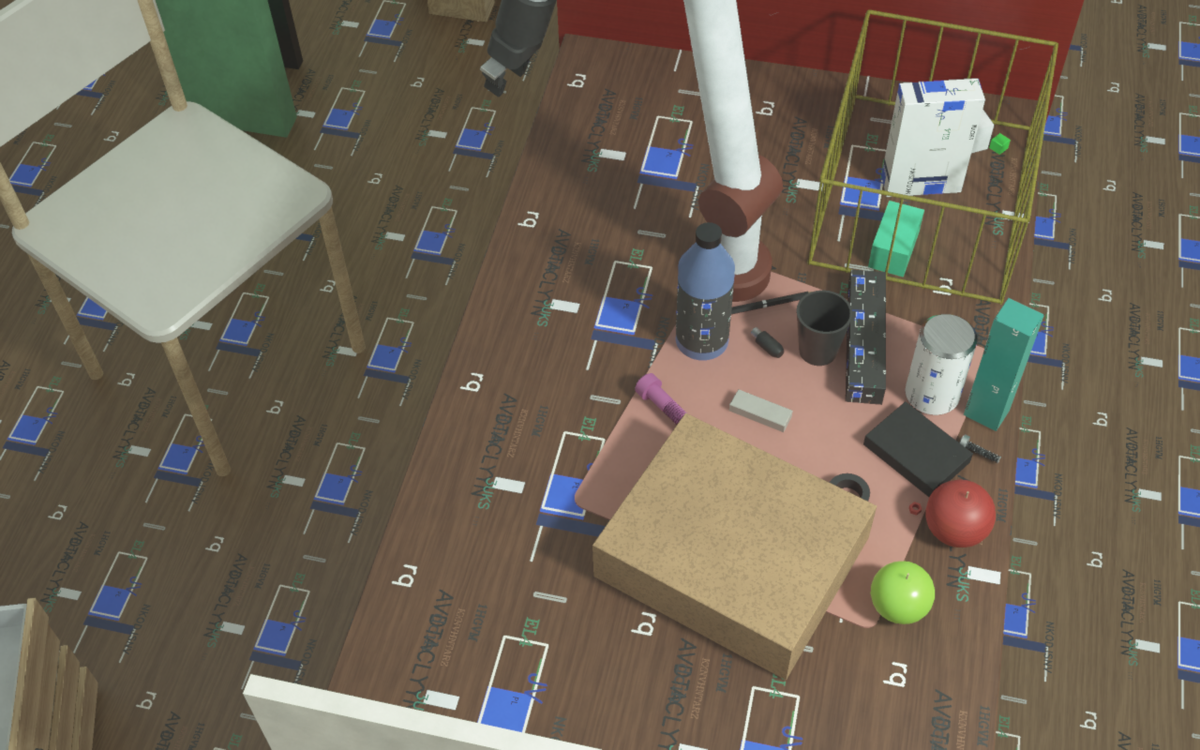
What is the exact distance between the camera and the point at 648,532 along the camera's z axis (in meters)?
1.616

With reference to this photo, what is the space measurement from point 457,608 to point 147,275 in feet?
3.950

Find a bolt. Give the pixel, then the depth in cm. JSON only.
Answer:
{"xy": [659, 397], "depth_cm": 178.1}

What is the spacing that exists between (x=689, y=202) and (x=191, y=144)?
118.4 centimetres

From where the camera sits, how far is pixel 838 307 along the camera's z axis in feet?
5.939

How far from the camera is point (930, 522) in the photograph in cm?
165.9

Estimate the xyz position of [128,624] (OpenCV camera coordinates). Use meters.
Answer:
(-0.859, 0.456, 2.687)

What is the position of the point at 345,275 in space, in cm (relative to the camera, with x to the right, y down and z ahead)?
(-49.3, -19.3, 285.2)

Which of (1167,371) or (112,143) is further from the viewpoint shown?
(112,143)

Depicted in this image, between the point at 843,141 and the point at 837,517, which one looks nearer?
the point at 837,517

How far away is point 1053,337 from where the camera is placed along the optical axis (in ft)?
9.965

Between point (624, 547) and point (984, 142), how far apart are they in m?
0.840

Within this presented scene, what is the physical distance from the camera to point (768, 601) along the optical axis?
5.129 feet

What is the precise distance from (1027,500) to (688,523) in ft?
4.557

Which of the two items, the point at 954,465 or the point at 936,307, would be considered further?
the point at 936,307

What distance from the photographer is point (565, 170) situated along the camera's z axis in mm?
2045

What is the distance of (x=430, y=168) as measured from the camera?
335.3 centimetres

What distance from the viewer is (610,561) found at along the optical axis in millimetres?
1612
